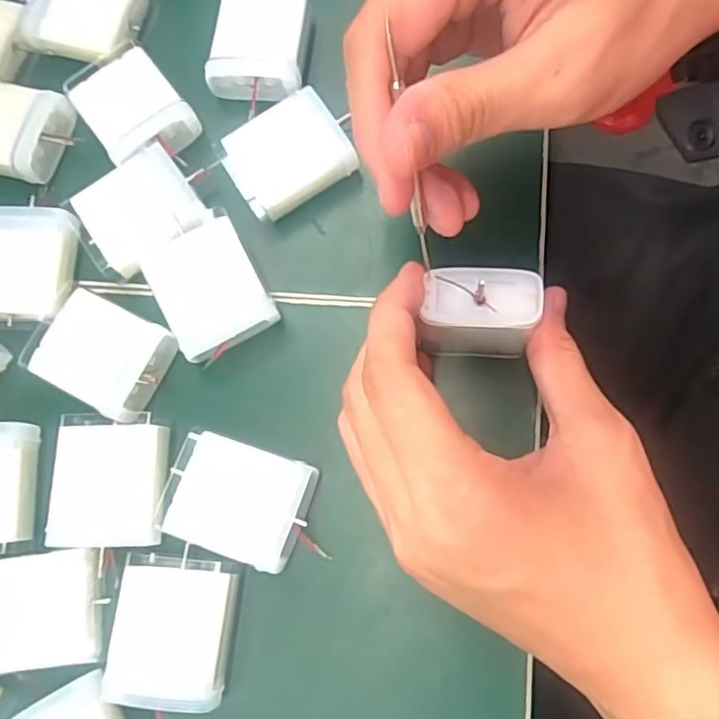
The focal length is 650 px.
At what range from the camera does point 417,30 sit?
17.5 centimetres

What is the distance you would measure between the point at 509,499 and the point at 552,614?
0.125ft

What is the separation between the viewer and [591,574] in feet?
0.60

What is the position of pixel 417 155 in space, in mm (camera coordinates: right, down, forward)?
(15, -54, 170)

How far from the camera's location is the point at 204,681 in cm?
23.2

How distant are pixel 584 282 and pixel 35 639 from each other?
1.161ft

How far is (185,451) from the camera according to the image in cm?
25.9

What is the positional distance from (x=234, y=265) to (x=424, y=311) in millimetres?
88

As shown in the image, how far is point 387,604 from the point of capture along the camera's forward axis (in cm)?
24.5

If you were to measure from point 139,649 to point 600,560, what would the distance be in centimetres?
16.5

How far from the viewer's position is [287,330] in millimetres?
277

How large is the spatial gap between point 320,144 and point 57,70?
0.14 metres

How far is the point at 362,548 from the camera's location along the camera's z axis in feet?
0.81

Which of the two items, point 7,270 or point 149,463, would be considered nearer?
point 149,463

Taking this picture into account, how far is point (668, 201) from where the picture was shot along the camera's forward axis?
1.342 feet

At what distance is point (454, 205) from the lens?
208mm

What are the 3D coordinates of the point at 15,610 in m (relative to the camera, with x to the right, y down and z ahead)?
(-0.129, 0.094, 0.250)

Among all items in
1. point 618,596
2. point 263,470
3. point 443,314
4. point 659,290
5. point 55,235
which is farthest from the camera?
point 659,290

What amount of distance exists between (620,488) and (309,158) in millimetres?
181

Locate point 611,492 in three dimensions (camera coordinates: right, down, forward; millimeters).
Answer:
(77, 41, 195)

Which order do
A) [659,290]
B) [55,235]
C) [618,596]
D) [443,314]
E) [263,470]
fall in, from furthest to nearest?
[659,290], [55,235], [263,470], [443,314], [618,596]

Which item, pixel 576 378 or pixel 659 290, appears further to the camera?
pixel 659 290

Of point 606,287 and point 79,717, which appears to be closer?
point 79,717
